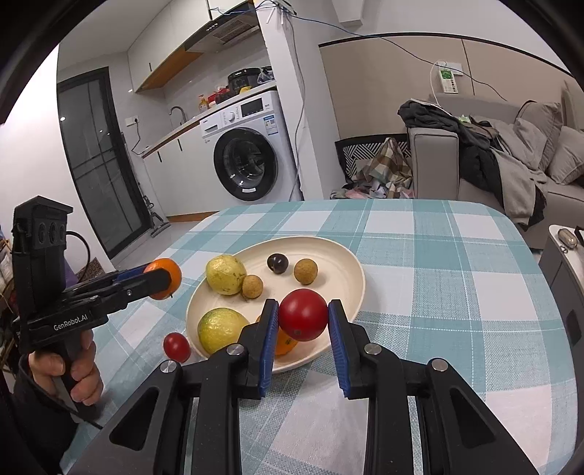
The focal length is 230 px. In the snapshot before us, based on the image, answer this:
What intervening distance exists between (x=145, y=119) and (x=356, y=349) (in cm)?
274.3

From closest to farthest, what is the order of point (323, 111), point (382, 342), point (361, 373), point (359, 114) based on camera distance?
1. point (361, 373)
2. point (382, 342)
3. point (323, 111)
4. point (359, 114)

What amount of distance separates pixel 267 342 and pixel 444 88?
1619 millimetres

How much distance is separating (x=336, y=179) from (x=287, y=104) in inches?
24.43

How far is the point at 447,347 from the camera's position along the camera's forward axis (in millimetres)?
149

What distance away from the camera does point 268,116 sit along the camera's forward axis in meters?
1.033

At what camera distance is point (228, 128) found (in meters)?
1.143

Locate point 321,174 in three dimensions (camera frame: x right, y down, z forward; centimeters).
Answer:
(10.5, -45.0, 122.9)

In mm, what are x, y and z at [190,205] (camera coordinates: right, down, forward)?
(-1040, -436, 1857)

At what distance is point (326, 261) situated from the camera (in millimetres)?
274

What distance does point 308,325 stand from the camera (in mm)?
110

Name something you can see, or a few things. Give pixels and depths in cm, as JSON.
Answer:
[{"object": "round cream plate", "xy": [350, 263], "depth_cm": 24.0}, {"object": "smooth red tomato", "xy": [303, 320], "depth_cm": 11.0}, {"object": "checked teal-and-white tablecloth", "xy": [456, 292], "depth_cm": 19.1}, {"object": "dark round fruit", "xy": [277, 263], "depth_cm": 27.2}, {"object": "yellow-green citrus fruit", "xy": [225, 274], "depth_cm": 24.1}]

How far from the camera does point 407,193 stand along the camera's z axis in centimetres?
107.3

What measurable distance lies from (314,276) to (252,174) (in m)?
1.343

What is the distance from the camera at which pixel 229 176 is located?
4.375 feet

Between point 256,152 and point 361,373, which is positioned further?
point 256,152

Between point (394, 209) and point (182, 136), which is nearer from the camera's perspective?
point (394, 209)

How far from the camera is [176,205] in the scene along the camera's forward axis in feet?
6.449
